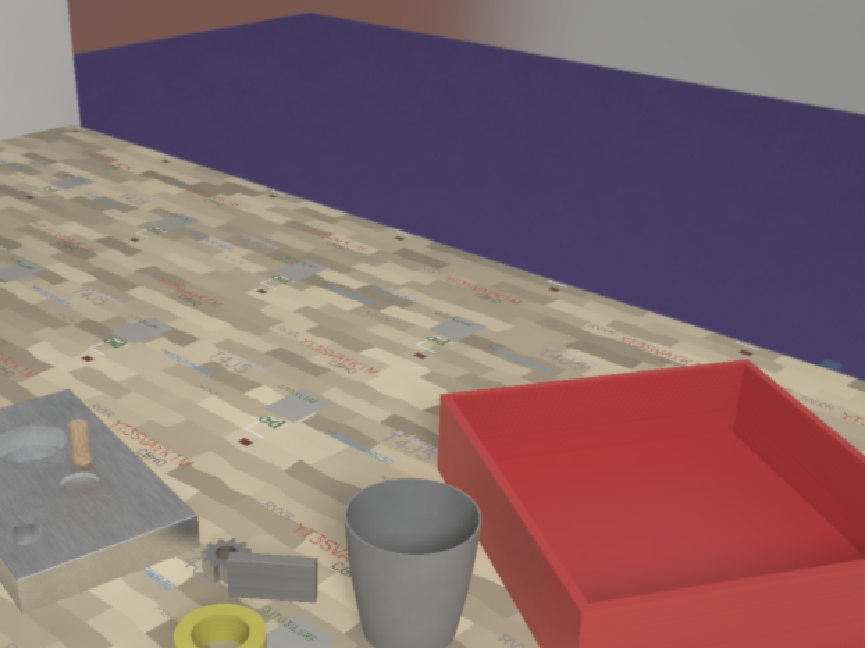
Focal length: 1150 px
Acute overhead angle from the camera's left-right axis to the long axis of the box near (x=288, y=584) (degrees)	3
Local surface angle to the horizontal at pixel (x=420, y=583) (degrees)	85
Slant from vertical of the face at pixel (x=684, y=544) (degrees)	90
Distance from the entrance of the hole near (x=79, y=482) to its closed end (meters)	0.004
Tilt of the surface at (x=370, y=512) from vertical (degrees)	5
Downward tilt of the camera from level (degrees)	25
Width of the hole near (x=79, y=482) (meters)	0.025
